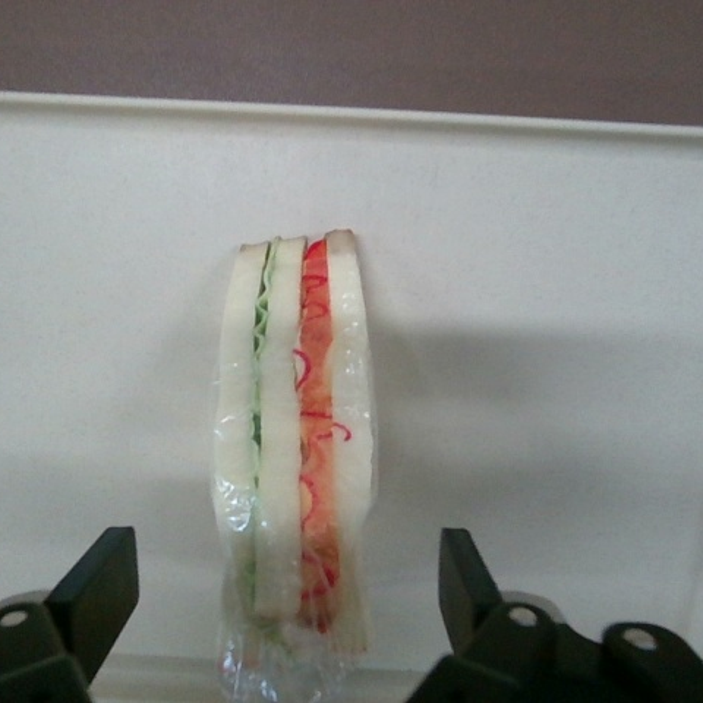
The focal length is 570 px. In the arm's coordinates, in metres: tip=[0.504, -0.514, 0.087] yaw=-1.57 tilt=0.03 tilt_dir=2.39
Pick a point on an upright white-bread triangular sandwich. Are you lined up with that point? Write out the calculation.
Upright white-bread triangular sandwich: pixel (298, 454)
Where the gripper would land: (293, 537)
Offset right in the image ≈ 0.001 m
Offset up in the image ≈ 0.022 m
Image right, in the arm's axes = (cos(yaw), sin(yaw)) = (cos(-1.57), sin(-1.57)) = (0.001, -1.000)
Image up, in the arm's axes = (-sin(yaw), cos(yaw)) = (1.000, 0.001)
Move = offset right * image right + offset up * image up = 0.001 * (0.001, -1.000) + 0.022 * (1.000, 0.001) = (0.022, -0.001) m
Target = tip + move = (0.504, -0.514) + (0.022, -0.001) = (0.526, -0.515) m
Length of the move = sqrt(0.022^2 + (-0.001)^2) = 0.022 m
Lined up (within 0.02 m)? 0.022 >= 0.02, so no
